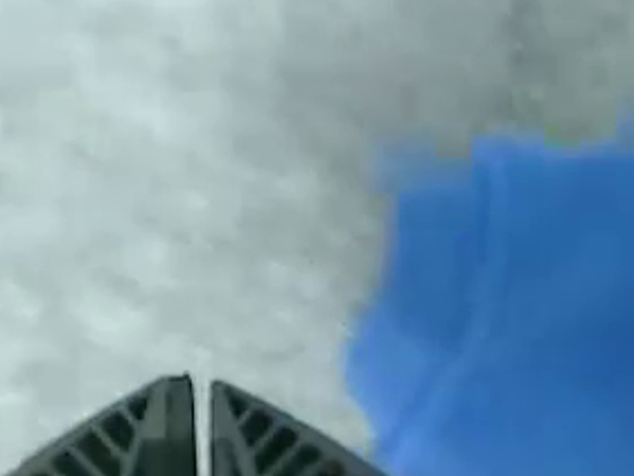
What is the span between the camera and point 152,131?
0.729 feet

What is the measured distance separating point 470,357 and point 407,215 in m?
0.03

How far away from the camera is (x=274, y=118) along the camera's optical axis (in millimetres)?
220

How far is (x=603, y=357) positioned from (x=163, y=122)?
0.343 feet

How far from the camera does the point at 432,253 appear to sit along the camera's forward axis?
215mm

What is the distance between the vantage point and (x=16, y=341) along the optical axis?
22.1 cm

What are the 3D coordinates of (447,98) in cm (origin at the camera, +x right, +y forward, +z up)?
(2.8, 21.8, 3.0)

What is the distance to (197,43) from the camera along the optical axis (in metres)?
0.22

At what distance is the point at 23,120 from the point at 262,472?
134 millimetres

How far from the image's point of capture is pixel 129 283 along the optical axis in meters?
0.22

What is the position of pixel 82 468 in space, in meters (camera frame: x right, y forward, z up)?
(-0.026, 0.110, -0.025)

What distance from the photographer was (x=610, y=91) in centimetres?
21.5

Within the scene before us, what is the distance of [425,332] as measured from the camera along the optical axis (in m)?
0.21

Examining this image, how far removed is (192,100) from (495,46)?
0.07 meters

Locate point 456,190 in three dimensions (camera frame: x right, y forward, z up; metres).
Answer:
(0.029, 0.216, 0.010)

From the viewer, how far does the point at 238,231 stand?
21.9 centimetres

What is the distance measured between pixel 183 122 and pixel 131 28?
25 millimetres
